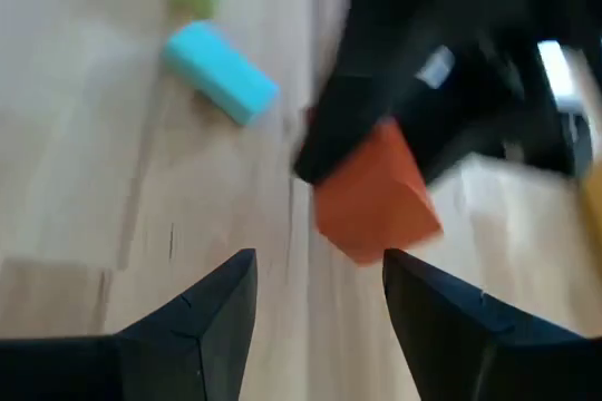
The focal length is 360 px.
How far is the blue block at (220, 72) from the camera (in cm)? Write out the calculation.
Real size: about 6.2 cm
Opposite edges: (177, 32), (262, 111)
Size in pixels = sqrt((262 - 177)^2 + (111 - 32)^2) = 116 px
Depth = focal length * real size / size in pixels = 360 * 6.2 / 116 = 19.2 cm
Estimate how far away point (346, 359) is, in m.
0.181
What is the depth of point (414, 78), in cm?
10.9
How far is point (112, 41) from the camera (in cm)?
19.5
